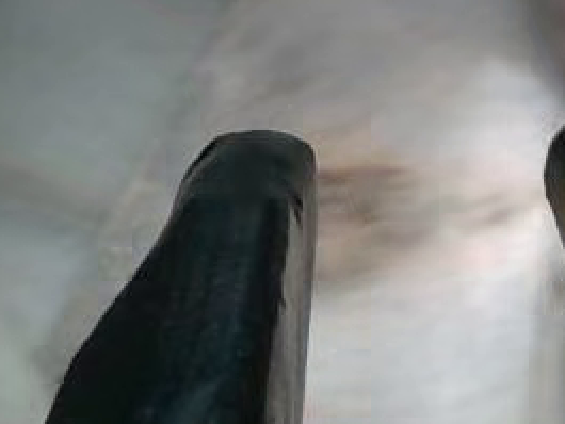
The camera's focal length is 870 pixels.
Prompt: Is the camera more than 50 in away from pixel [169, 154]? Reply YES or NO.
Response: NO

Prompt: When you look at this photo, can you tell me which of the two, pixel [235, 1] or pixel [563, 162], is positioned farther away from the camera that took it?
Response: Pixel [235, 1]

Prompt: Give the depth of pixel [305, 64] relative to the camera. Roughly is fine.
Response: 26 in

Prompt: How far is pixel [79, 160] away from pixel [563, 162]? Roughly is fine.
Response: 26 in

